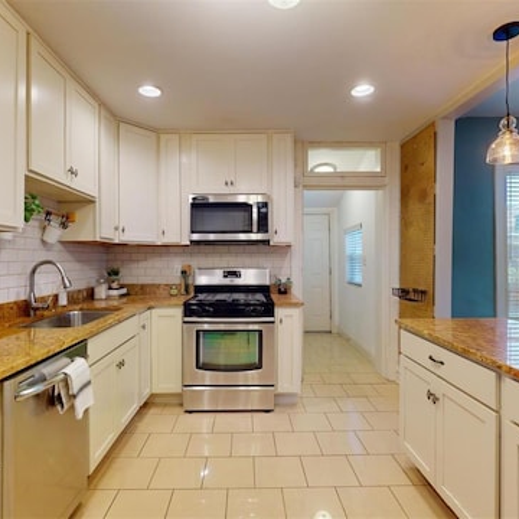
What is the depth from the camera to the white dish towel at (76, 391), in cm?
150.2
